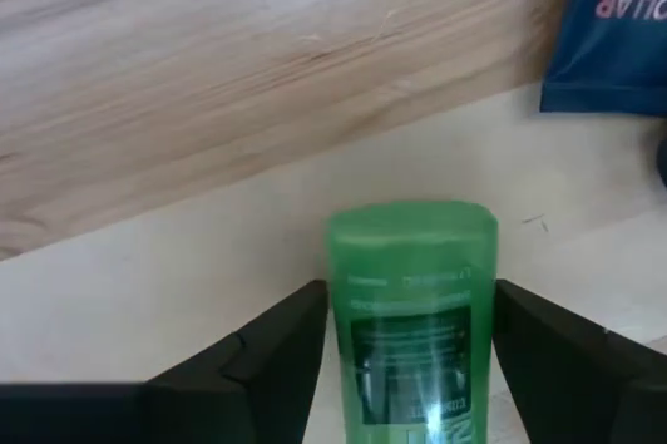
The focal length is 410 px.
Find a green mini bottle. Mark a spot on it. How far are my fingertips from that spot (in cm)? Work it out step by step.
Where the fingertips would meet: at (411, 293), depth: about 11.0 cm
Green mini bottle: at (411, 331), depth: about 8.3 cm
Ahead = object depth - fingertip depth = 8.3 - 11.0 = -2.7 cm
Right of the fingertips: about -0.2 cm
Down from the fingertips: about 0.3 cm
Distance = sqrt(ahead^2 + right^2 + down^2) = sqrt((-2.7)^2 + (-0.2)^2 + 0.3^2) = 2.7 cm
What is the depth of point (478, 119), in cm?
9.4
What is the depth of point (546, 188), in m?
0.102
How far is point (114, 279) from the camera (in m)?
0.096
